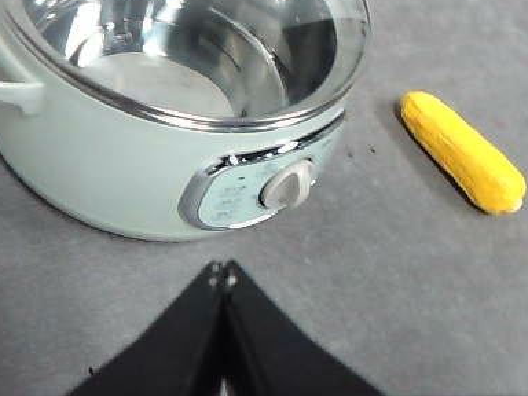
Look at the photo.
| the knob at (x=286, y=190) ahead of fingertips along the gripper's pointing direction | 23.0cm |
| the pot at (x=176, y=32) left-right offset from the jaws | Left 3.7cm |
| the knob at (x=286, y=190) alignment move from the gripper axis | Right 3.9cm / down 7.9cm |
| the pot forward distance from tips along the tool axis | 39.5cm |
